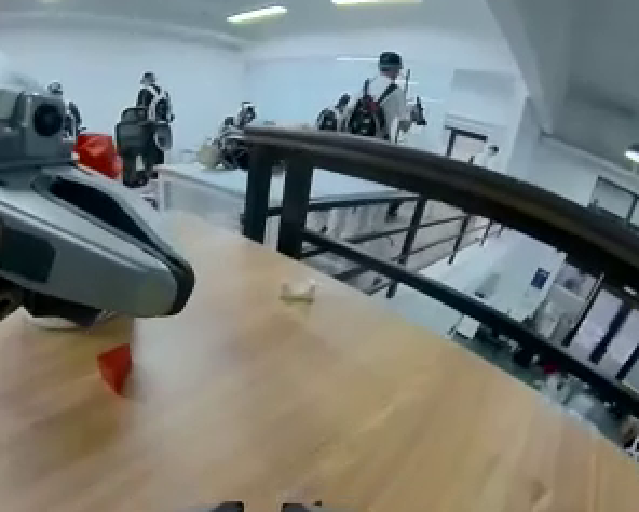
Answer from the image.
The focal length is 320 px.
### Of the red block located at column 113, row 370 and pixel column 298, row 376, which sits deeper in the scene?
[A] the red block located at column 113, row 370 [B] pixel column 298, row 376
[B]

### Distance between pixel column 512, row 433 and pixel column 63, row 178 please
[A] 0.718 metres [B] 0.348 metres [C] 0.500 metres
[C]

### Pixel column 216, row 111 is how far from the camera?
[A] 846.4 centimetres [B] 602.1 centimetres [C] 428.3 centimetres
[B]

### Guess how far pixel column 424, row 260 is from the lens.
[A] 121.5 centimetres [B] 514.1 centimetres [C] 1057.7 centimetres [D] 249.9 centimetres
[D]

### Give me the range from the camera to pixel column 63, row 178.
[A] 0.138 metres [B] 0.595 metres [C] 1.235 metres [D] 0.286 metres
[A]

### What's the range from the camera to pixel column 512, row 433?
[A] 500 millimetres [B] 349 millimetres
[B]

